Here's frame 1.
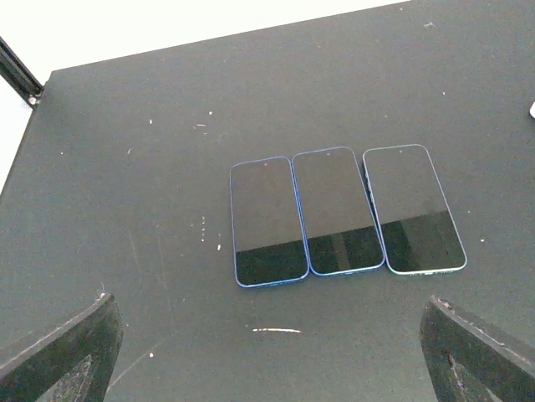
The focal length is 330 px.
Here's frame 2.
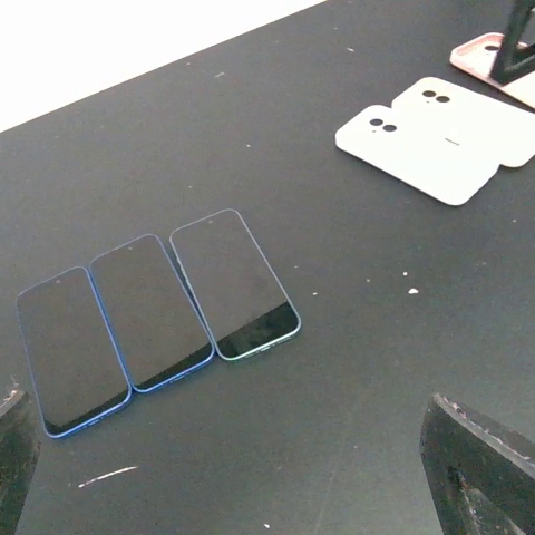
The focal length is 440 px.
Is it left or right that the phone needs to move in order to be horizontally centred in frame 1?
Left
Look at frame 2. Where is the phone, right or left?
Left
